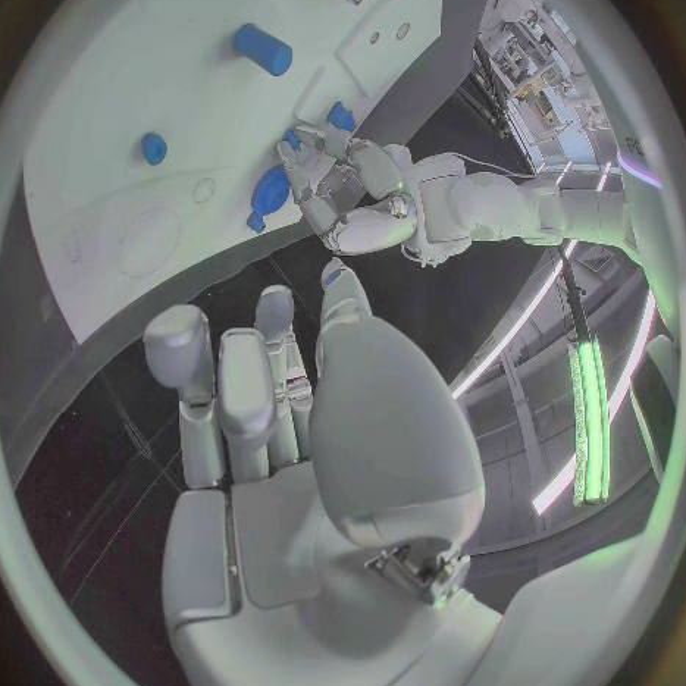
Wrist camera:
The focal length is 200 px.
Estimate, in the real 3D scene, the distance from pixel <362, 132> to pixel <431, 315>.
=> Around 85.0 cm.
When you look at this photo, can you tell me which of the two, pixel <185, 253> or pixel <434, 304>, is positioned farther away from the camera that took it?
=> Pixel <434, 304>, I'd say.
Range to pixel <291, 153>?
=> Its depth is about 16.9 cm.
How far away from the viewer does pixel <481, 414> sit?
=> Close to 247.4 cm.
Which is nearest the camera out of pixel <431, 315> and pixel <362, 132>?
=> Pixel <362, 132> is nearer.
